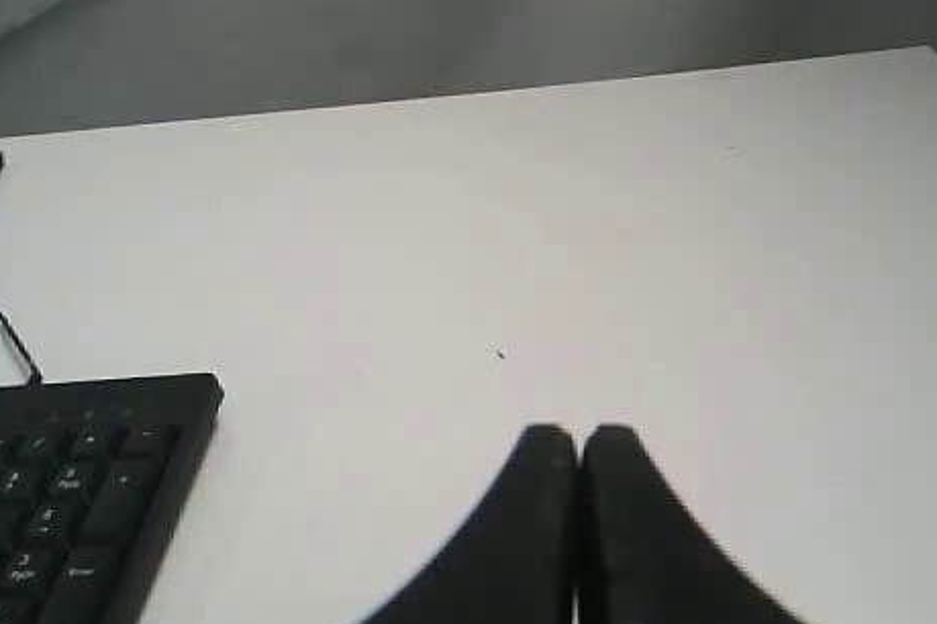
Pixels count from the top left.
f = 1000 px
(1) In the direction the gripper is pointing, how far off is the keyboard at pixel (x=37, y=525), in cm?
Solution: Approx. 19.0 cm
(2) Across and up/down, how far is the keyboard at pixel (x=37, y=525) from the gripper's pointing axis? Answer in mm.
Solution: Left 176 mm, down 126 mm
